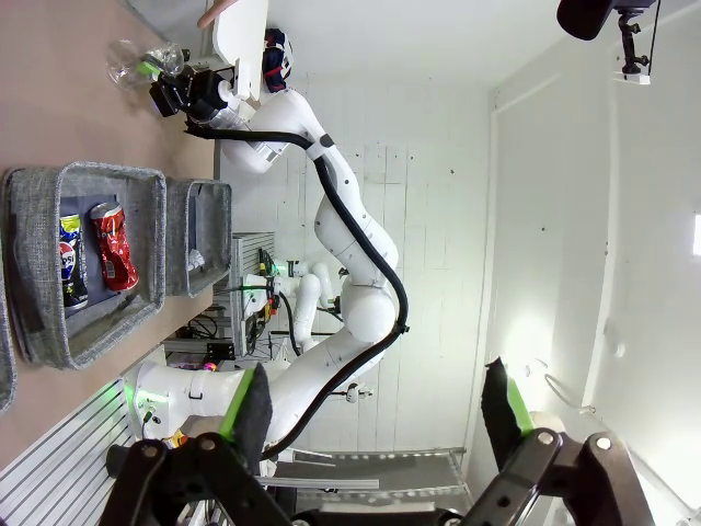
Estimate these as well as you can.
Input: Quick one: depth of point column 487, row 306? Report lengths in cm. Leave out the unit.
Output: 365.7
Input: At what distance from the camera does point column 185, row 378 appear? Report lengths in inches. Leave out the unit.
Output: 33.9
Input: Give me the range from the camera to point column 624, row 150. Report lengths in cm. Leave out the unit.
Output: 165.1
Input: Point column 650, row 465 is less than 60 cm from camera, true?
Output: No.
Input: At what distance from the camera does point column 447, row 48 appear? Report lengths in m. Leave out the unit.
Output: 2.594
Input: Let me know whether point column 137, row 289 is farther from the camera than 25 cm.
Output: Yes.
